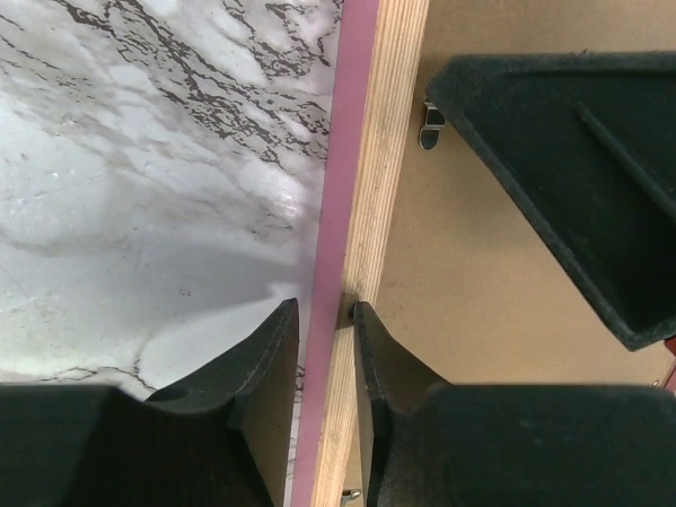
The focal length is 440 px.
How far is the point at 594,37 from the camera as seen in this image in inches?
6.24

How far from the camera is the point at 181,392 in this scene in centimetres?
7.4

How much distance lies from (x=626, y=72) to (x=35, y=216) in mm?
143

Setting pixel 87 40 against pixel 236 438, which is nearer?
pixel 236 438

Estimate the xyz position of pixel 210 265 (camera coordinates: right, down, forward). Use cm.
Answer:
(-4.1, 0.4, 14.3)

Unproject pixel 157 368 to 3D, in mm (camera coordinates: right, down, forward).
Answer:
(-61, 39, 151)

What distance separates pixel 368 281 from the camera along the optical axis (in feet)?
0.504

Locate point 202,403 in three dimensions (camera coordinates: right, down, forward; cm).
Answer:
(-2.0, 2.2, 6.6)

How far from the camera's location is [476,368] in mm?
220

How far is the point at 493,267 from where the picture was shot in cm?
19.1

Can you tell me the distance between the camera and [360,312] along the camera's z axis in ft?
0.427

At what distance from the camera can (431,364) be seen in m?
0.203

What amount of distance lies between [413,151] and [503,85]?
4.6 cm

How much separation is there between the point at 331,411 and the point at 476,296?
8.0 centimetres

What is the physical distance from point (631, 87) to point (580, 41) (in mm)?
82

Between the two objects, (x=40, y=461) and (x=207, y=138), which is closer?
(x=40, y=461)

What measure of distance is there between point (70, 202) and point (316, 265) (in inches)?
3.08

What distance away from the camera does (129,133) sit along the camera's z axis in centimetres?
11.6

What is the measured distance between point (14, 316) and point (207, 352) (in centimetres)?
5.8

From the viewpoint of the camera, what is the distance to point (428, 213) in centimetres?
16.2

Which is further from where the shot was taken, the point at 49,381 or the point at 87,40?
the point at 49,381

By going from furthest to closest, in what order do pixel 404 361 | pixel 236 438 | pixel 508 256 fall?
pixel 508 256
pixel 404 361
pixel 236 438

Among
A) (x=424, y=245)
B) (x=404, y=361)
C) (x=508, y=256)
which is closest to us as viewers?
(x=404, y=361)
